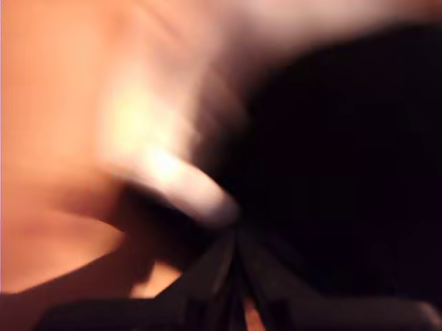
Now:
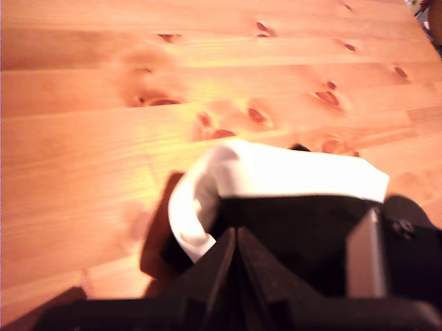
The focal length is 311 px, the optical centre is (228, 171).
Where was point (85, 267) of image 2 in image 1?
out of view
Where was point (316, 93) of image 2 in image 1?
out of view
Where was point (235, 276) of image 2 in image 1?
on the gripper
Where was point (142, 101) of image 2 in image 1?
out of view
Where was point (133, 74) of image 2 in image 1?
out of view
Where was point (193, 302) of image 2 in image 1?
on the gripper
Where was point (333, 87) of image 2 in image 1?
out of view
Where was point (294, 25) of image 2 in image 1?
out of view
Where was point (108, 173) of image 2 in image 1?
out of view
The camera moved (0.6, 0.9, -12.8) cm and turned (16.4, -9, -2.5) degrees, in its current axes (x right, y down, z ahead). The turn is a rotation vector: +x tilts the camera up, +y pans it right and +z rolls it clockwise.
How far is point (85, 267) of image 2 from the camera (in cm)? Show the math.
Same point in image 1: out of view, so can't triangulate
Depth ≈ 25.2 cm
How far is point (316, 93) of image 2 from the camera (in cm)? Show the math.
Same point in image 1: out of view, so can't triangulate
Depth ≈ 44.5 cm
